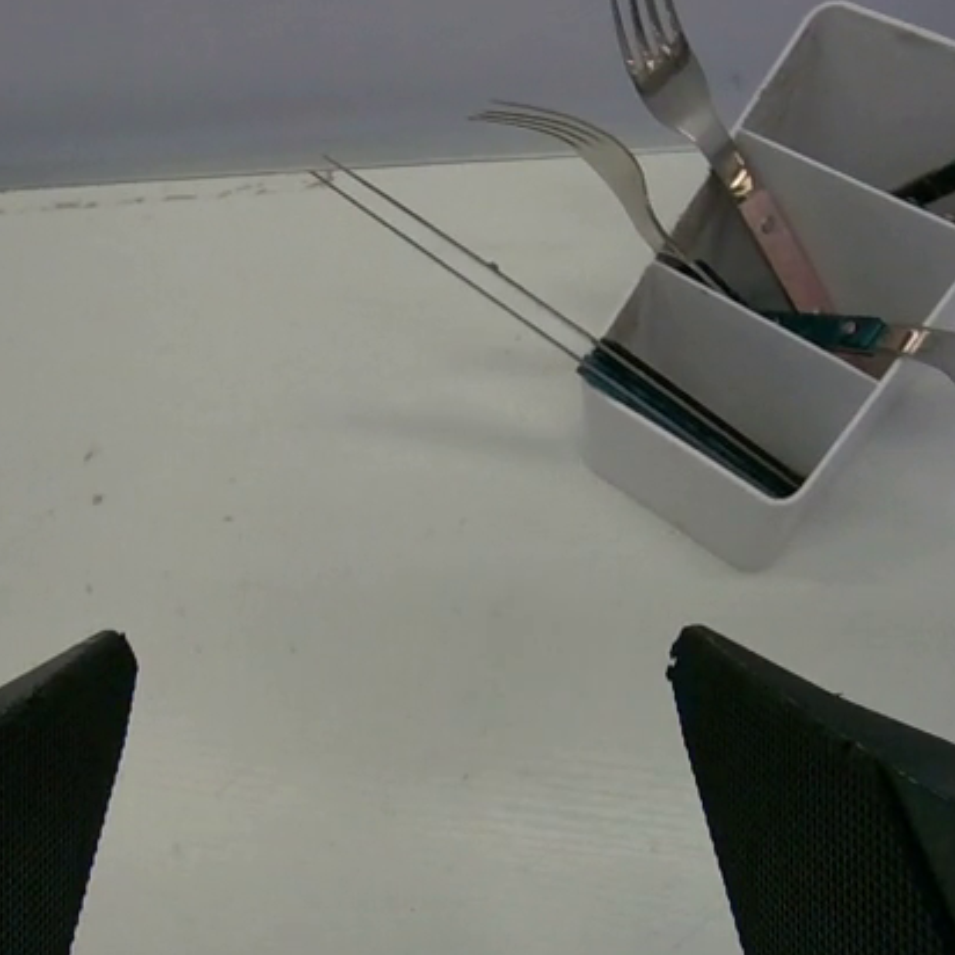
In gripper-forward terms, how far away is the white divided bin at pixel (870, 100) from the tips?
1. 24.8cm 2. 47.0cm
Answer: 1. 24.8cm
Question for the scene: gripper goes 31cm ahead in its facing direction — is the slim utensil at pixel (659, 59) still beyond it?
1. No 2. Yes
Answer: 1. No
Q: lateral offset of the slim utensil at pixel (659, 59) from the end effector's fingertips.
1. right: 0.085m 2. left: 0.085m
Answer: 1. right: 0.085m
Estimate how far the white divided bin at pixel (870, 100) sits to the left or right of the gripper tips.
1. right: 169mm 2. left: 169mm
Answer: 1. right: 169mm
